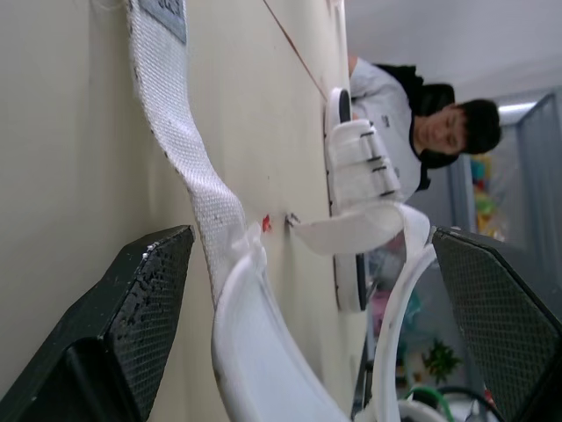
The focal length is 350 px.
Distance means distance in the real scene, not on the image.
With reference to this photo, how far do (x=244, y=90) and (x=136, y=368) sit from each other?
0.439 ft

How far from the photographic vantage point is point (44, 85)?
0.070m

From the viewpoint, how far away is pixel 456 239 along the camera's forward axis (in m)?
0.090

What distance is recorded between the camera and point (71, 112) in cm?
7.6

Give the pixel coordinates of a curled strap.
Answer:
[263,352]

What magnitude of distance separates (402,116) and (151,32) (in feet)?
3.902

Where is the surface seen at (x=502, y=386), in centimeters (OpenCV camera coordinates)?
(4.5, 3.5, 6.9)

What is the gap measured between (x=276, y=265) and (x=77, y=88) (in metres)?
0.133

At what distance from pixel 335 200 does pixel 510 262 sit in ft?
0.994

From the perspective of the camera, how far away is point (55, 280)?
0.069m

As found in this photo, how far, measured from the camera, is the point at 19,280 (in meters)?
0.064

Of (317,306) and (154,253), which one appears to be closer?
(154,253)

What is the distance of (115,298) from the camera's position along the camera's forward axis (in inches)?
2.39

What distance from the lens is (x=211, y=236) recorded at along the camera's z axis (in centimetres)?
9.4

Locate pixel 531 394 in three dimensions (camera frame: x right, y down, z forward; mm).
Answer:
(45, 33, 61)

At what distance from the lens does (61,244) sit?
70 mm

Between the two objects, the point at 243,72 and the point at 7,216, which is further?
the point at 243,72

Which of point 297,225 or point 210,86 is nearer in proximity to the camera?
point 210,86
